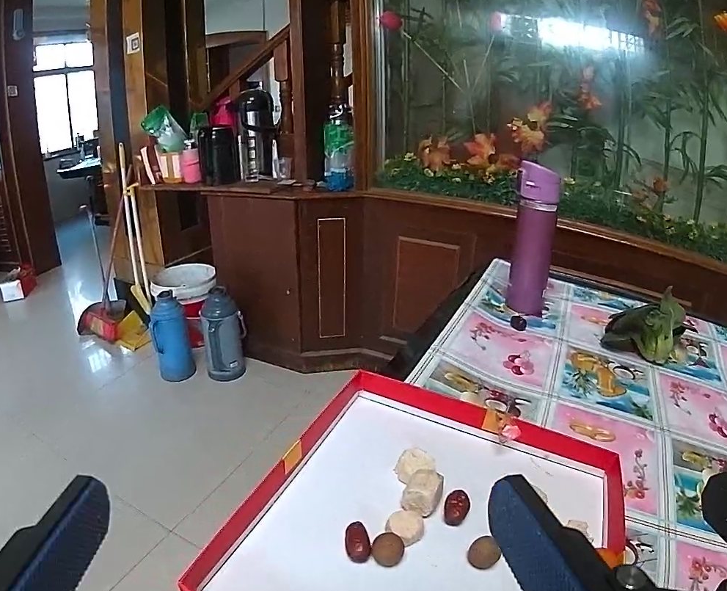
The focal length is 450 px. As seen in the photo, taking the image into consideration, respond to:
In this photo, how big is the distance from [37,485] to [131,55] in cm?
181.2

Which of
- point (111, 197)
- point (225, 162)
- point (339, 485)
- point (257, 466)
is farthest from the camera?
point (111, 197)

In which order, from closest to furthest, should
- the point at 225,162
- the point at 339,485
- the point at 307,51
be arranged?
1. the point at 339,485
2. the point at 307,51
3. the point at 225,162

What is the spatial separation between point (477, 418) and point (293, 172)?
57.39 inches

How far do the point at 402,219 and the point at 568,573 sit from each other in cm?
153.2

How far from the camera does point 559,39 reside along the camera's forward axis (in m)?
1.189

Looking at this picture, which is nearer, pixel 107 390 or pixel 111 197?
pixel 107 390

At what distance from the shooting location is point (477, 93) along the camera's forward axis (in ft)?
4.512

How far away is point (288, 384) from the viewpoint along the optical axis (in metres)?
1.713

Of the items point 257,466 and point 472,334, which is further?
point 257,466

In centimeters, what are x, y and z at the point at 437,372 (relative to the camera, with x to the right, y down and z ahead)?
(8.1, 8.1, 47.9)

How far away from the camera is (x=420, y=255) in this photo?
1.577 m

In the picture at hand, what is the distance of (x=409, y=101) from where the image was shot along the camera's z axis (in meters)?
1.493

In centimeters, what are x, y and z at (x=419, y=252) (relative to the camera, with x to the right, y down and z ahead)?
(20.0, -15.1, 157.9)

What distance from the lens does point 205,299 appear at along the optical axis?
1.673 metres

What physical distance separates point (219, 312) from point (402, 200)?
0.783 metres

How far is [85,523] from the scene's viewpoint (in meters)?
0.075

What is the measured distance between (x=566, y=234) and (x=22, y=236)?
3.540 metres

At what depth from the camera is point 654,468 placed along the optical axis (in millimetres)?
357

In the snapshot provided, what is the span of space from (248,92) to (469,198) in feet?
3.291

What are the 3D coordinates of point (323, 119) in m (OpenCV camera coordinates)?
(-0.134, -0.670, 1.618)

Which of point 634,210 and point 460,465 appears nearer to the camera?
point 460,465

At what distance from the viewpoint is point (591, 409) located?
444mm
